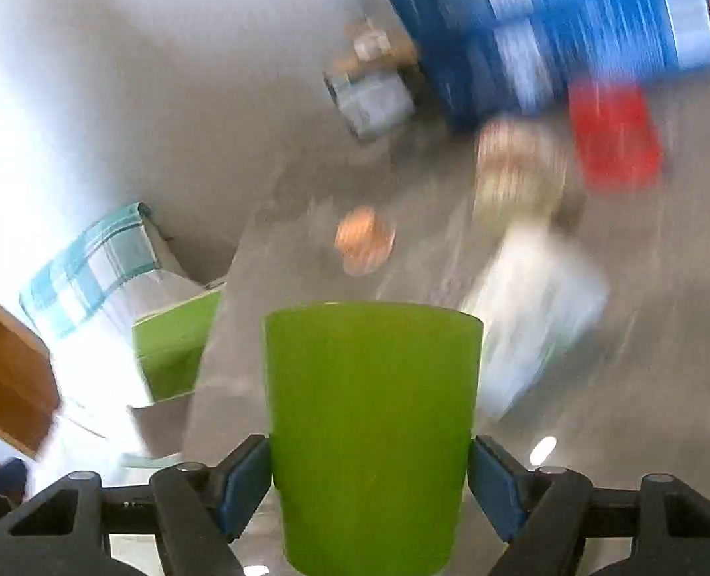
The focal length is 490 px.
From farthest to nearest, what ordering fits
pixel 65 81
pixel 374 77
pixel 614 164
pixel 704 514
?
pixel 65 81 → pixel 374 77 → pixel 614 164 → pixel 704 514

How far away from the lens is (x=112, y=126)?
0.787m

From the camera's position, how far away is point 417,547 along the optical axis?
4.76 inches

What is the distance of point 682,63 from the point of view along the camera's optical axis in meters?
0.395

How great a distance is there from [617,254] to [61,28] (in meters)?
0.871

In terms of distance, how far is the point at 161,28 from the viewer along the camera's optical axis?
2.184ft

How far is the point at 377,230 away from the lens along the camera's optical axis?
429mm

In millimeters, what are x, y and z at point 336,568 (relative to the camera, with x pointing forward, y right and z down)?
(118, -6, 75)

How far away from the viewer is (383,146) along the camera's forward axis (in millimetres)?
589

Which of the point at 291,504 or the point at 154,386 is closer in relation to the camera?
the point at 291,504

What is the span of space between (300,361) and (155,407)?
1.636 feet

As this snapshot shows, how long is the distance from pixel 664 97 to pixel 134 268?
847 millimetres

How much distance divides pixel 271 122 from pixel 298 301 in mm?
440

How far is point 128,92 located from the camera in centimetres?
74.1

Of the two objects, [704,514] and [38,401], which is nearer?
[704,514]

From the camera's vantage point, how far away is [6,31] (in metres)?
0.636

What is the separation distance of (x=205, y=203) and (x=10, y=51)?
0.505m

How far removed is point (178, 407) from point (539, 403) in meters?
0.434

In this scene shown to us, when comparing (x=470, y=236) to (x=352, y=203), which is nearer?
(x=470, y=236)

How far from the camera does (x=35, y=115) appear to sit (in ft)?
2.491

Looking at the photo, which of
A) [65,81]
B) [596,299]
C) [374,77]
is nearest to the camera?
[596,299]

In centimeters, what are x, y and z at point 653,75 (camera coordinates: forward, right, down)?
(41.5, 30.6, -23.0)

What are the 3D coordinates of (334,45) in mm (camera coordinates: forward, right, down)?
(688, -33, -370)
